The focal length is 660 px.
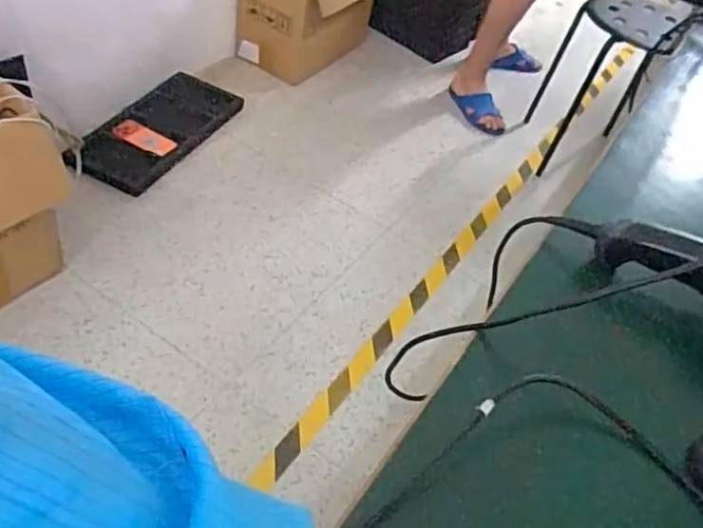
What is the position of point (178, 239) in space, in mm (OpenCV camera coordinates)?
(-380, -53, 1442)

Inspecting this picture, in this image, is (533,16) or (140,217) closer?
(140,217)

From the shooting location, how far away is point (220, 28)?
1.865 meters

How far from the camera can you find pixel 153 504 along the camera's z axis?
219 mm

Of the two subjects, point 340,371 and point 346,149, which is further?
point 346,149

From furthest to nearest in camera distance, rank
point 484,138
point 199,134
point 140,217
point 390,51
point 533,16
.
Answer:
point 533,16
point 390,51
point 484,138
point 199,134
point 140,217

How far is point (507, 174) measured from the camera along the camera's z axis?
176.7 cm

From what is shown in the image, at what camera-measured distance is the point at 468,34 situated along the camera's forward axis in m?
2.116

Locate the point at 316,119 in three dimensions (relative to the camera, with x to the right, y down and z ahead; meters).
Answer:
(-0.095, -0.395, 1.796)

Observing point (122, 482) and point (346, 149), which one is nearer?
point (122, 482)

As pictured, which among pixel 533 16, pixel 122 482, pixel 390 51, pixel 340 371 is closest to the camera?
pixel 122 482

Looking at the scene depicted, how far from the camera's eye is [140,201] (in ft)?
4.882

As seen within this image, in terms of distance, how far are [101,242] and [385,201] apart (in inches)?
26.40

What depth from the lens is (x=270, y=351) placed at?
4.227ft

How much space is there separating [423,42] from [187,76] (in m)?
0.780

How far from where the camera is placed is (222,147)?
1.656 m

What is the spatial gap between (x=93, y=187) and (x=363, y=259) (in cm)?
62.6

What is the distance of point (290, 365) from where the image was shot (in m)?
1.279

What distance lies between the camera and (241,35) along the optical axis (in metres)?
1.856

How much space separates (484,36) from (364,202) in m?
0.664

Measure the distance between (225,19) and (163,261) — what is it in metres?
0.823

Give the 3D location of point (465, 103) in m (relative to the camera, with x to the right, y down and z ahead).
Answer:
(0.330, -0.461, 1.896)

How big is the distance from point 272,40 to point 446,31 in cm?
60.6
